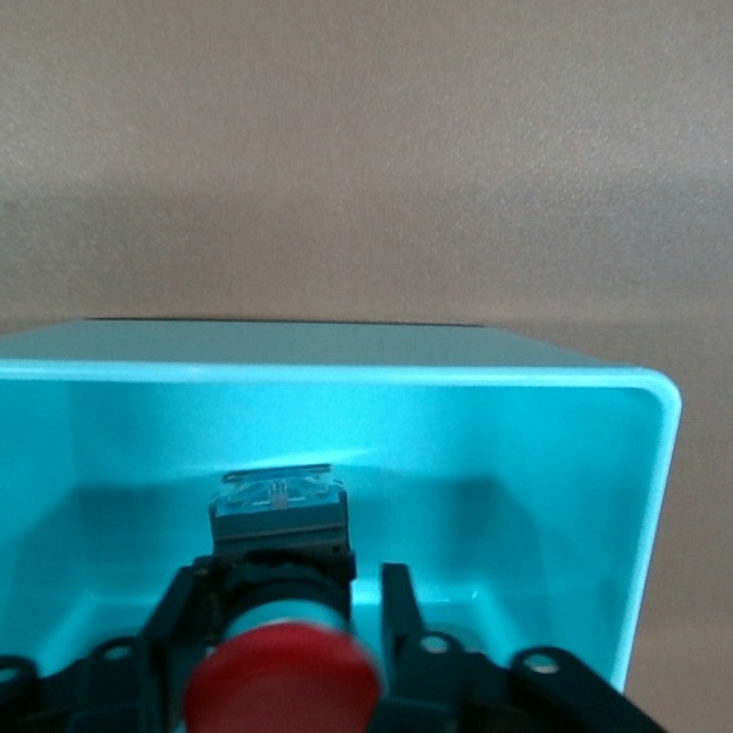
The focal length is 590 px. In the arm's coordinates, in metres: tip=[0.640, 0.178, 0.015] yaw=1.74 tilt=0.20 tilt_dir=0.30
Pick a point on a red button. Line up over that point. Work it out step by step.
Red button: at (283, 689)
Going straight down, the gripper lands at: (296, 548)
Offset right in the image ≈ 0.000 m
Offset up in the image ≈ 0.026 m (measured parallel to the ground, though from here the point appears below the landing spot)
Image right, in the arm's axes = (cos(yaw), sin(yaw)) = (cos(1.74), sin(1.74)) = (-0.168, 0.986)
Image up, in the arm's axes = (-sin(yaw), cos(yaw)) = (-0.986, -0.168)
Move = offset right × image right + offset up × image up = 0.000 × (-0.168, 0.986) + 0.026 × (-0.986, -0.168) = (-0.026, -0.004) m
Goal = tip + move = (0.640, 0.178) + (-0.026, -0.004) = (0.614, 0.174) m
Distance to move = √((-0.026)² + (-0.004)²) = 0.026 m
Lined up before moving (within 0.02 m)? 0.026 ≥ 0.02, so no
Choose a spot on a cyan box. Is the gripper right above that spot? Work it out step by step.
Cyan box: at (252, 371)
Going straight down, the gripper lands at: (296, 548)
Offset right in the image ≈ -0.003 m
Offset up in the image ≈ 0.079 m
Image right, in the arm's axes = (cos(yaw), sin(yaw)) = (cos(1.74), sin(1.74)) = (-0.168, 0.986)
Image up, in the arm's axes = (-sin(yaw), cos(yaw)) = (-0.986, -0.168)
Move = offset right × image right + offset up × image up = -0.003 × (-0.168, 0.986) + 0.079 × (-0.986, -0.168) = (-0.077, -0.016) m
Goal = tip + move = (0.640, 0.178) + (-0.077, -0.016) = (0.563, 0.162) m
Distance to move = √((-0.077)² + (-0.016)²) = 0.079 m
Lined up (within 0.02 m)? 0.079 ≥ 0.02, so no
